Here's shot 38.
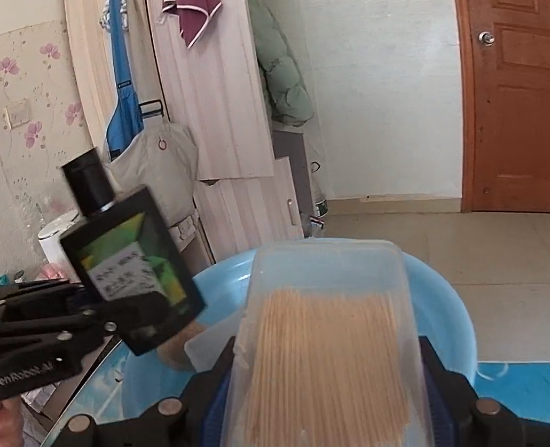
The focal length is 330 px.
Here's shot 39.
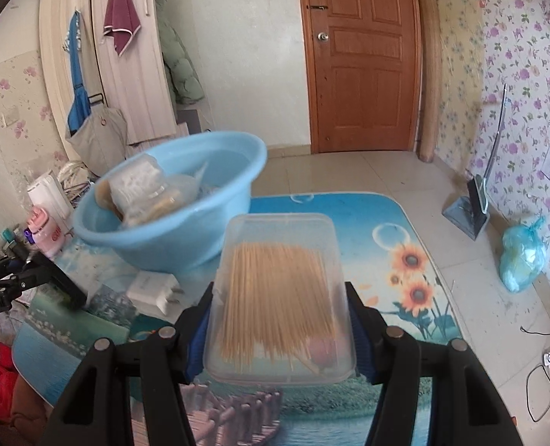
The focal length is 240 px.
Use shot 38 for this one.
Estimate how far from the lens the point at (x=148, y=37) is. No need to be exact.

82cm

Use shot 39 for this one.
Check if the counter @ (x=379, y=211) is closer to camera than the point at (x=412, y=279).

no

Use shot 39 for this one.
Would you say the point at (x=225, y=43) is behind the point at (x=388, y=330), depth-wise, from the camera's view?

yes

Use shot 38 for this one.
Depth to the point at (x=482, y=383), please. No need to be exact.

21cm

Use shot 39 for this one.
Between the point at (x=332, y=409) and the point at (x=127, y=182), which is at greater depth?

the point at (x=127, y=182)

